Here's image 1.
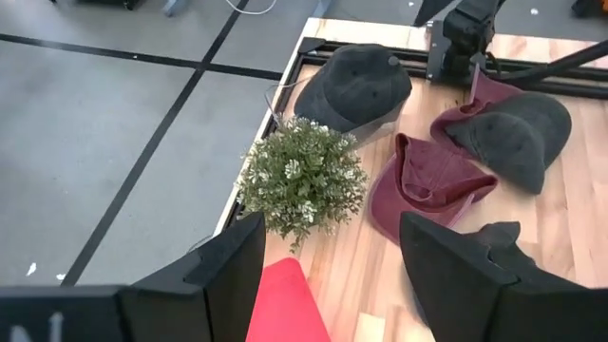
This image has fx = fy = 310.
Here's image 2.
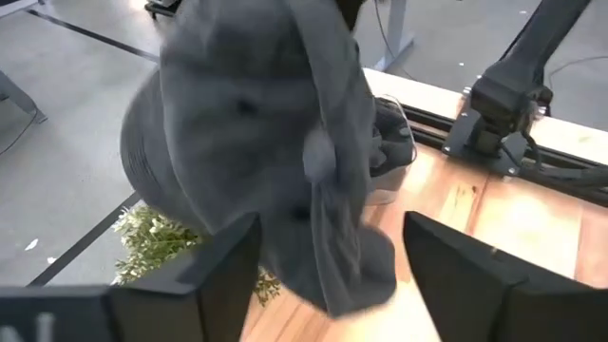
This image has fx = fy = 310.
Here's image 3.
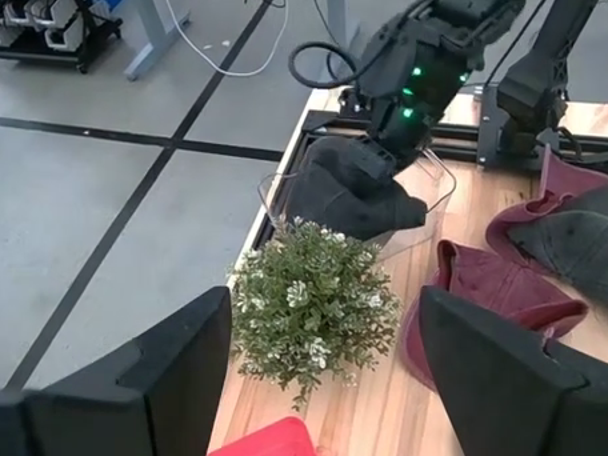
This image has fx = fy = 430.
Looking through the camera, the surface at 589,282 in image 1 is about 48.6 cm away.
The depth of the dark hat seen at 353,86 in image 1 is 57.5 cm.
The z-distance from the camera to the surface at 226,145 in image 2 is 13.0 cm.
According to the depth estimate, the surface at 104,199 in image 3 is 202.4 cm from the camera.
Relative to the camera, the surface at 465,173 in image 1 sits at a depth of 57.2 cm.
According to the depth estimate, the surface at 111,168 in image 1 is 174.3 cm from the camera.
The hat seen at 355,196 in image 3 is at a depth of 53.8 cm.
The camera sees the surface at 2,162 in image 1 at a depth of 185.2 cm.
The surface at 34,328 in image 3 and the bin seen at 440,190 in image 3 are 162.9 cm apart.
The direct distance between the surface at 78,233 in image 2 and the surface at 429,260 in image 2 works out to 190.2 cm.
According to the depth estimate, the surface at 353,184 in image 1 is 45.3 cm from the camera.
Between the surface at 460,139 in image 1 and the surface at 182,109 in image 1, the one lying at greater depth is the surface at 182,109 in image 1.
